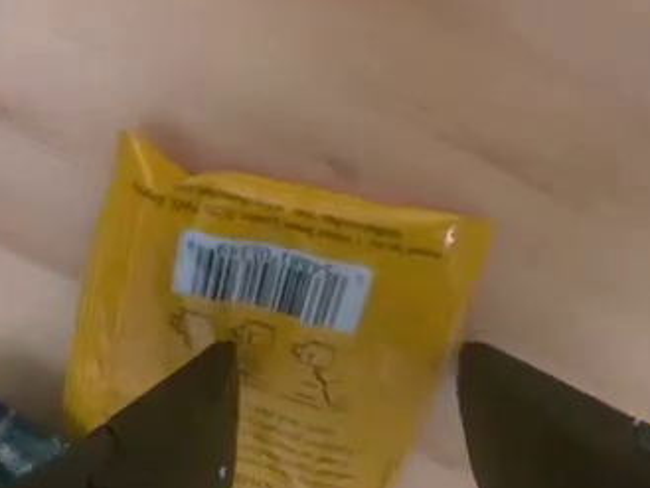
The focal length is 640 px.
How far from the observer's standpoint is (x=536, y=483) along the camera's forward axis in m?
0.08

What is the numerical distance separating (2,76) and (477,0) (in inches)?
3.01

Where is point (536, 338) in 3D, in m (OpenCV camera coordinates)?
(0.036, 0.016, 0.112)

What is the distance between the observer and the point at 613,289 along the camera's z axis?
10.7 cm

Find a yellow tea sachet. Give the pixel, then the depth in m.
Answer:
(273, 346), 0.109 m

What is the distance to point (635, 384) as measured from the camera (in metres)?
0.11

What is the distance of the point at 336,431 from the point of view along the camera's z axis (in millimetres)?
116

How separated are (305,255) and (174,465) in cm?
4.5

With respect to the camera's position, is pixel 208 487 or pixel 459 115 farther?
pixel 459 115

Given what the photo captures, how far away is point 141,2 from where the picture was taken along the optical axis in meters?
0.10

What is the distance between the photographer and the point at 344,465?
0.12m

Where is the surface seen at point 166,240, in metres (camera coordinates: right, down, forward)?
(-0.025, -0.001, 0.101)

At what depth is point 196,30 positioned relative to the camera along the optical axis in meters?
0.10

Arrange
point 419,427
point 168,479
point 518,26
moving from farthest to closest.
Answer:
point 419,427 → point 518,26 → point 168,479

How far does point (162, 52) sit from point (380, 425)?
7.4 cm

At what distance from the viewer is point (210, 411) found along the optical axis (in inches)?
3.04

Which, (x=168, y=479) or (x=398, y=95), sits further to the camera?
(x=398, y=95)

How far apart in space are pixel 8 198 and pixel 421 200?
7.2 centimetres
